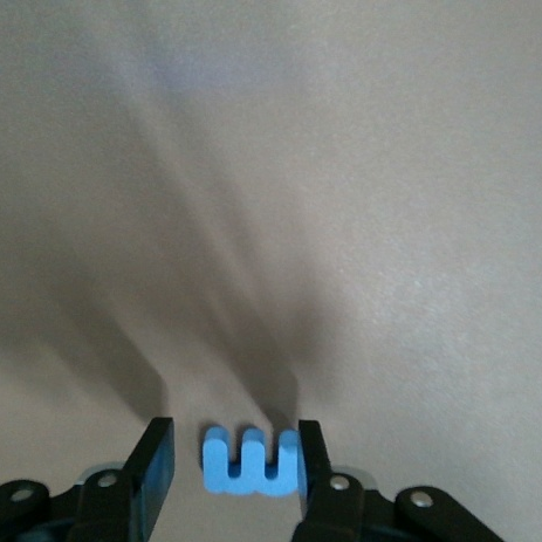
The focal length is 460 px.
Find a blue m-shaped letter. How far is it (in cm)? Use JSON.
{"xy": [249, 465], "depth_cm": 16.6}
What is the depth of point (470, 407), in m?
0.17
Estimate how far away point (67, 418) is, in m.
0.17
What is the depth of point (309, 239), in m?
0.15
